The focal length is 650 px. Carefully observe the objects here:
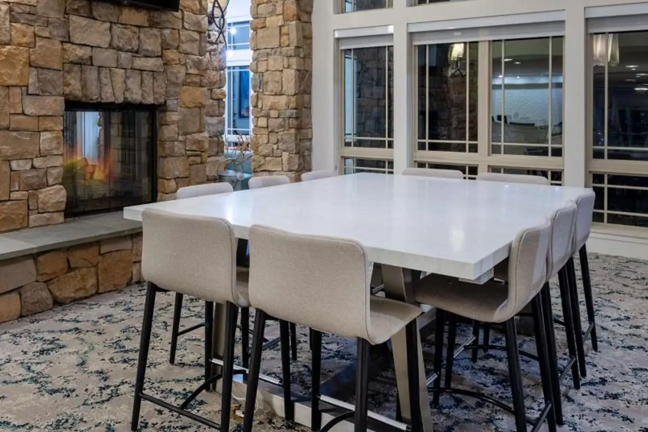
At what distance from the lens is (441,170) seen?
4.71 m

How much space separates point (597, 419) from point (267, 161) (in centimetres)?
463

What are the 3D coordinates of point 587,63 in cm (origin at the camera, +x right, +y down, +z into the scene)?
(218, -130, 585)

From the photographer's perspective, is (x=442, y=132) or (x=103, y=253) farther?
(x=442, y=132)

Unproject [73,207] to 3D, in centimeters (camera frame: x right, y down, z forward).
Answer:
(-177, -6, 439)

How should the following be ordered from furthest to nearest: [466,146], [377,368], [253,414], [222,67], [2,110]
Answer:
[466,146]
[222,67]
[2,110]
[377,368]
[253,414]

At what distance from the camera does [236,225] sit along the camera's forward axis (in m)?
2.24

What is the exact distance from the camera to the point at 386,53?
674 centimetres

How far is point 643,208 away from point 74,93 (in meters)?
4.66

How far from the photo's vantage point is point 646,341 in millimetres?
3722

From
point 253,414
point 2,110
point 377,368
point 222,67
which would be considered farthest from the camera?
point 222,67

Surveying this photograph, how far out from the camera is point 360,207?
9.05 ft

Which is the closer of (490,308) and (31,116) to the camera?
(490,308)

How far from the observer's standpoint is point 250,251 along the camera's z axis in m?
2.00

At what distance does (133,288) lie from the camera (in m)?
4.25

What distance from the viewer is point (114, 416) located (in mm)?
2471

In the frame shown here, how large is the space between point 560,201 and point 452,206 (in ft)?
2.00

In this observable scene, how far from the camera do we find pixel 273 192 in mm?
3185

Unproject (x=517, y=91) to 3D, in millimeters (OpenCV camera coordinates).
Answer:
(1728, -1148, 6222)

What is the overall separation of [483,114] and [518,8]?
38.8 inches

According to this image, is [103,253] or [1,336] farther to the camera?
[103,253]

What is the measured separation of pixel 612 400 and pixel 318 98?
4676 millimetres

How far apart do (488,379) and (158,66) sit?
3.18 meters
